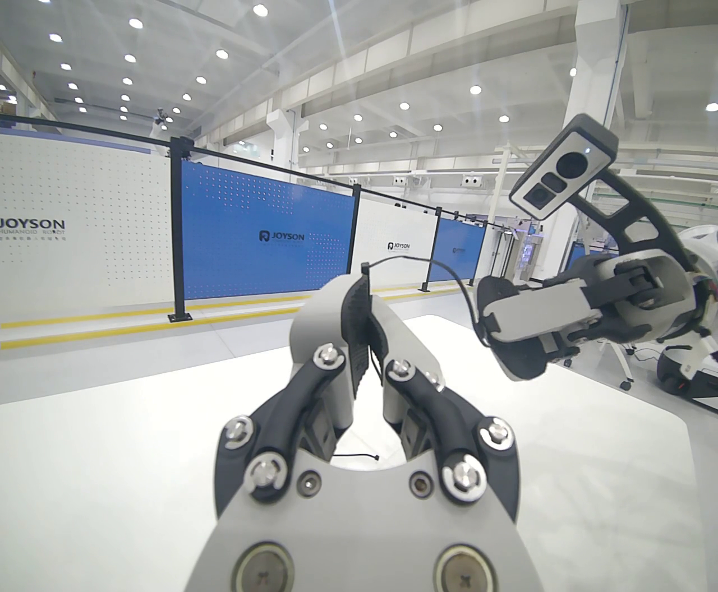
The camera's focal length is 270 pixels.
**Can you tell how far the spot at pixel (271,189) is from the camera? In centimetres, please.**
203.8 cm

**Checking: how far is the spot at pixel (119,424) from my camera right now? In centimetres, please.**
29.1 cm

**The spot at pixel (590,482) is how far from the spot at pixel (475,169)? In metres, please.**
6.575 m

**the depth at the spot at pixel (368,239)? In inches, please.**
110.4 in

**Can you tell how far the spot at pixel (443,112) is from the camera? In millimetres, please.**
5717 mm

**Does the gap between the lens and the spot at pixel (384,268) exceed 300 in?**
no

